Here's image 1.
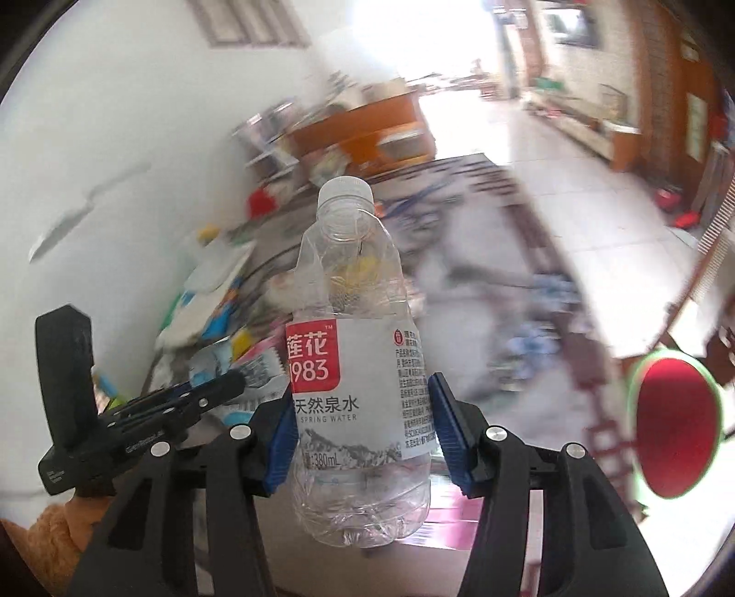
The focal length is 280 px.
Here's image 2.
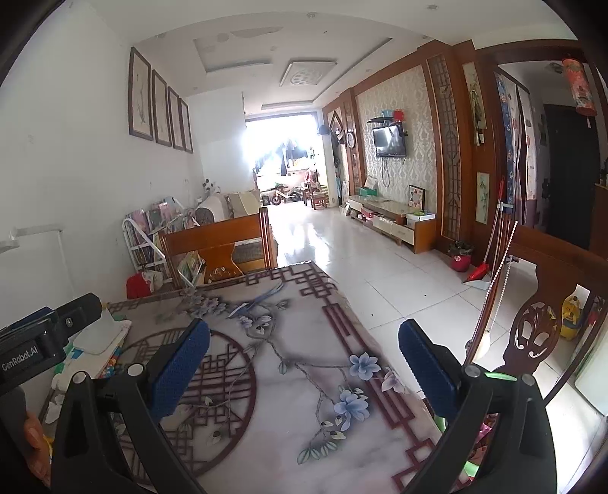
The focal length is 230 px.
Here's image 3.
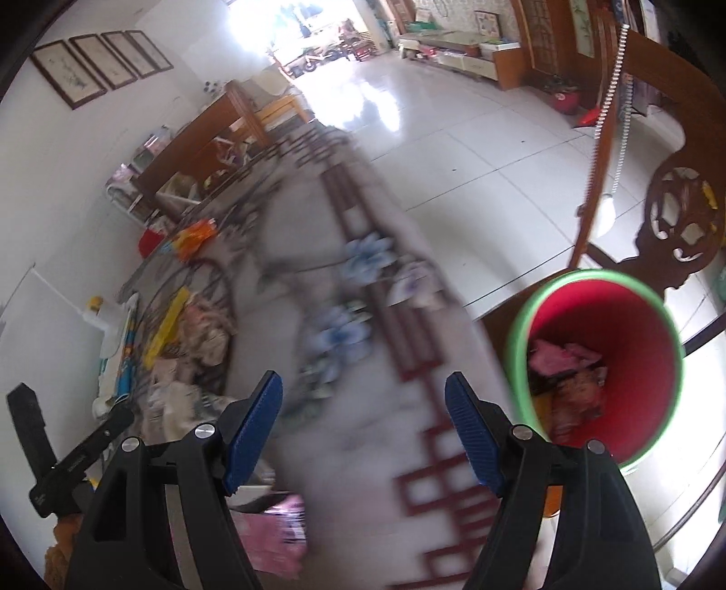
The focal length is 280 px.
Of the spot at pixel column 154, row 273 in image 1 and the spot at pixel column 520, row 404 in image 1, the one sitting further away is the spot at pixel column 154, row 273 in image 1.
